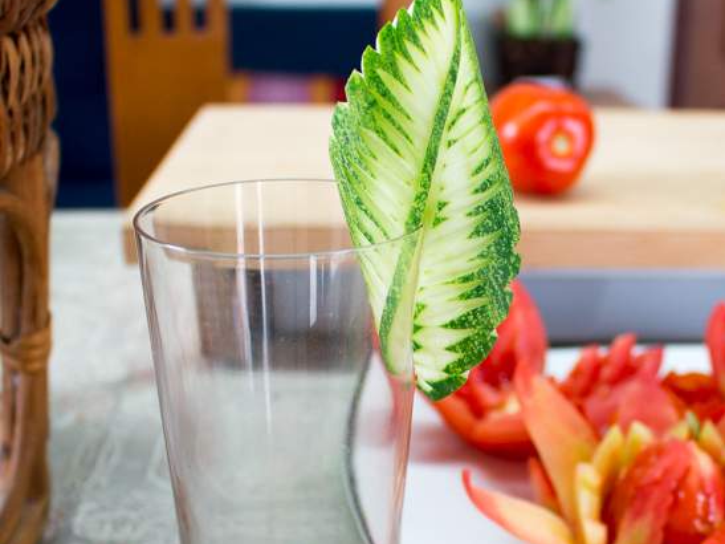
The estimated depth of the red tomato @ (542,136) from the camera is 88 cm.
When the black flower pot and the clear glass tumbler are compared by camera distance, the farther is the black flower pot.
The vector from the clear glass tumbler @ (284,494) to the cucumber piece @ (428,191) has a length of 9 cm.
